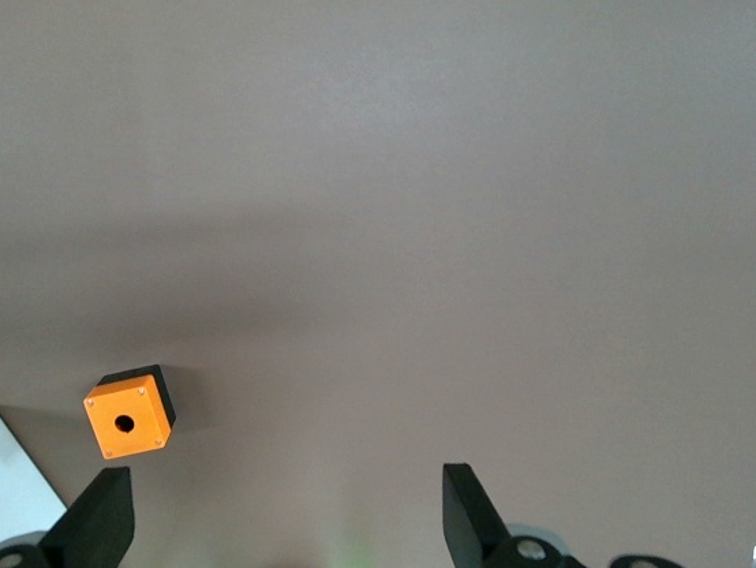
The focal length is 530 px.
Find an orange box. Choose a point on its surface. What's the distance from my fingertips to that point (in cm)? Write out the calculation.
Where the fingertips would meet: at (287, 473), depth ≈ 16.4 cm
Orange box: at (130, 408), depth ≈ 58.7 cm
Ahead = object depth − fingertip depth = 58.7 − 16.4 = 42.3 cm
Right of the fingertips ≈ -20.4 cm
Down from the fingertips ≈ 8.3 cm
Straight-line distance = √(ahead² + right² + down²) = √(42.3² + (-20.4)² + 8.3²) = 47.7 cm
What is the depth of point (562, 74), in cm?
57.4
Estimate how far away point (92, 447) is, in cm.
66.5
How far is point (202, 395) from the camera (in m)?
0.654
